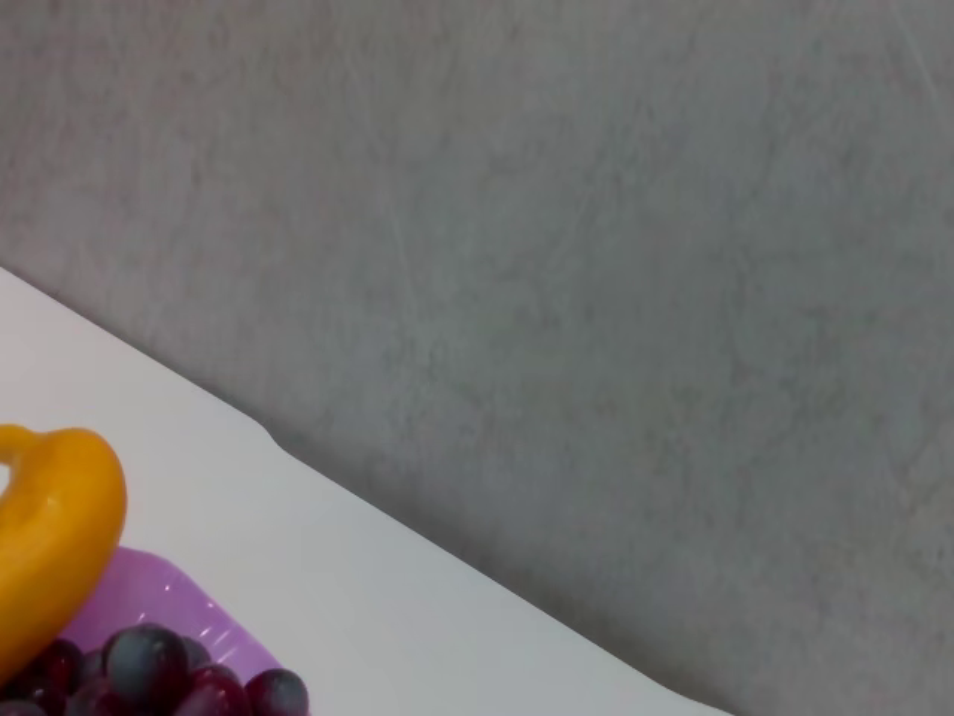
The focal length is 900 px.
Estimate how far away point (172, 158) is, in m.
0.778
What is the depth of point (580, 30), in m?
0.615
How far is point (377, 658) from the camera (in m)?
0.451
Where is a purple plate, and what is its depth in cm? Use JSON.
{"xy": [143, 588], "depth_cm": 30.7}
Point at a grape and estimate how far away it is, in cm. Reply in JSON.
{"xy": [146, 660], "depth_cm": 21.2}
